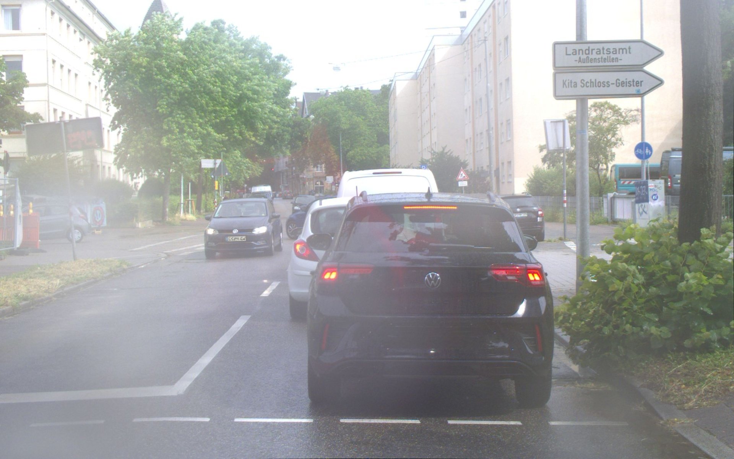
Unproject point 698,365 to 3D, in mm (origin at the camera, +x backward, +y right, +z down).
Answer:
(-10250, 2615, 1090)

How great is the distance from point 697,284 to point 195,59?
56619 millimetres

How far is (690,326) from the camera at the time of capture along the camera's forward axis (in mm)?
10401

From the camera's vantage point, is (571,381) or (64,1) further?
(64,1)

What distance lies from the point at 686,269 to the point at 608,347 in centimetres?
91

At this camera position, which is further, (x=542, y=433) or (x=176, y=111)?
(x=176, y=111)

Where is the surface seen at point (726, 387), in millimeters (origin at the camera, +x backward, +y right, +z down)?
(-9431, 2608, 1162)

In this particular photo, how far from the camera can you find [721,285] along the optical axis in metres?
10.3

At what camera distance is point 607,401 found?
10803 millimetres

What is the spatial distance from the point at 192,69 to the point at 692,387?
58.2 m

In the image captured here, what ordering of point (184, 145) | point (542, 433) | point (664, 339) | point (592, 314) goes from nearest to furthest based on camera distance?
point (542, 433) < point (664, 339) < point (592, 314) < point (184, 145)

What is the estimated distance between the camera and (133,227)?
196 feet

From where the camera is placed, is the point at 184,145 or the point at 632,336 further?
the point at 184,145

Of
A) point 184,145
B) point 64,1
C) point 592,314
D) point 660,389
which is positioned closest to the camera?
point 660,389

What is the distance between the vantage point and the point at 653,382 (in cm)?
1009

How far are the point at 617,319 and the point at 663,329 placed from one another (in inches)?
14.6

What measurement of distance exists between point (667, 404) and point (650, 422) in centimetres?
144

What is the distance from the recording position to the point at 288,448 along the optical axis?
8649 millimetres

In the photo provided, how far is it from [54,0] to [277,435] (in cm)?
7281

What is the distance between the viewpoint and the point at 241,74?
65.7 meters

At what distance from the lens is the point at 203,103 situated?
6549cm

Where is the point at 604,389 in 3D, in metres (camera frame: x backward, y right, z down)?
(-10.54, 1.94, 1.32)

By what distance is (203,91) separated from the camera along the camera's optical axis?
65.3 m
